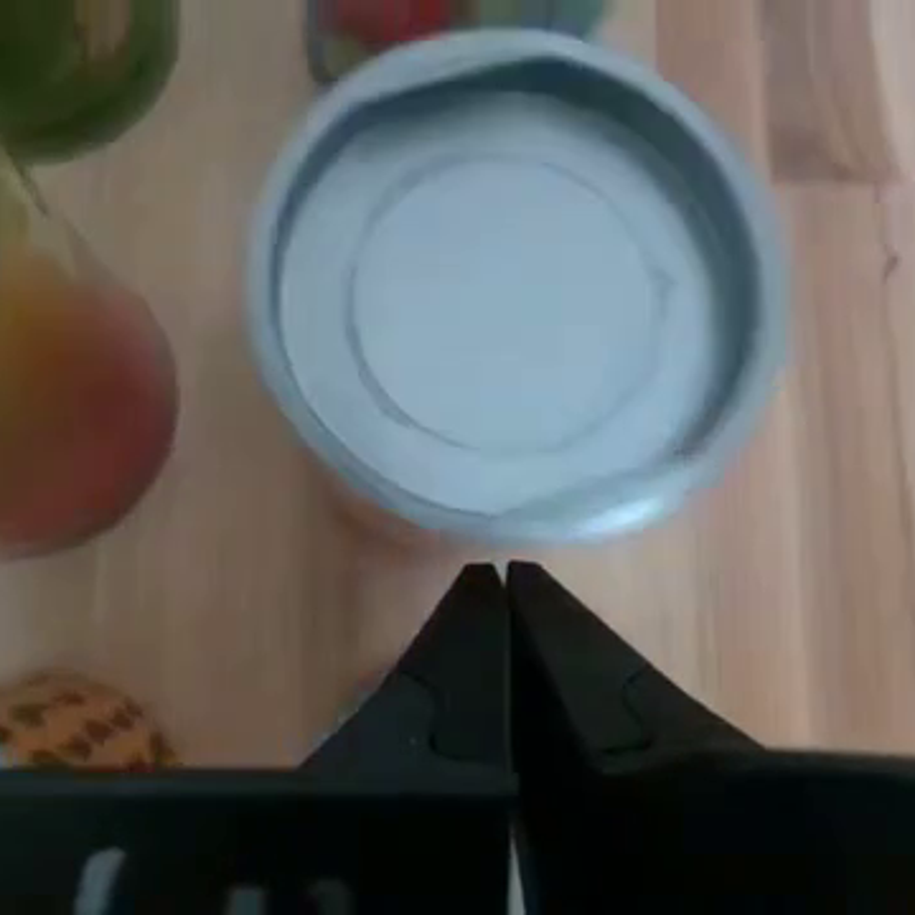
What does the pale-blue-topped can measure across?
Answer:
65 mm
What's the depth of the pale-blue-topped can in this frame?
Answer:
104 mm
